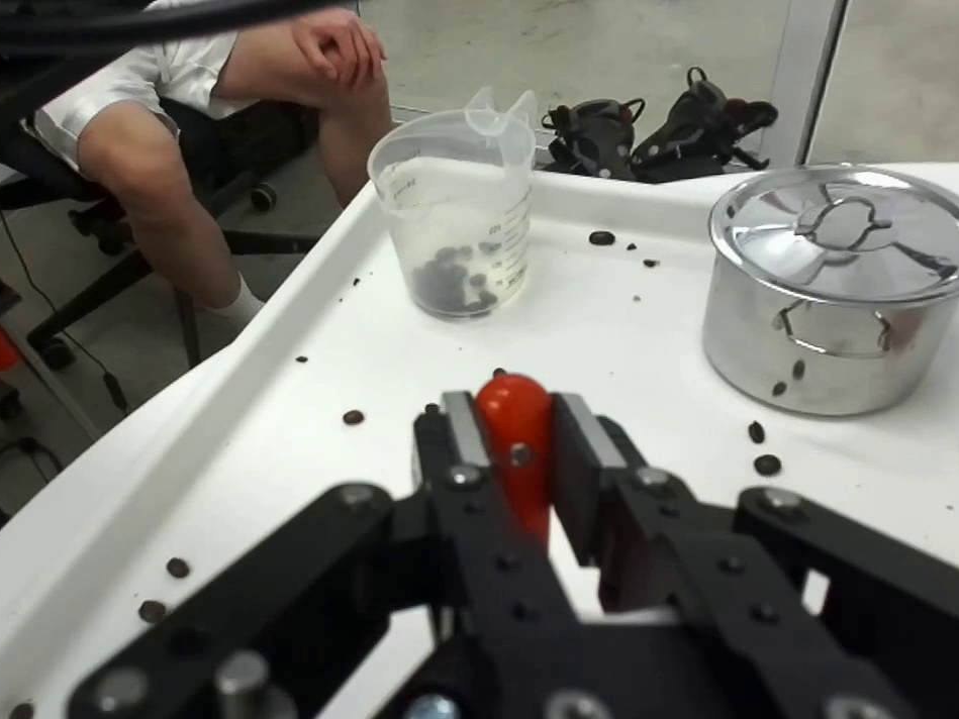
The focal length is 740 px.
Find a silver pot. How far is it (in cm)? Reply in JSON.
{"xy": [855, 245], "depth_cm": 29.0}
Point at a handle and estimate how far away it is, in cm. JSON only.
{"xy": [783, 314], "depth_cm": 28.9}
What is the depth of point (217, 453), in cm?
36.1
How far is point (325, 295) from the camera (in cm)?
42.2
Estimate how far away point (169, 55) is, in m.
1.132
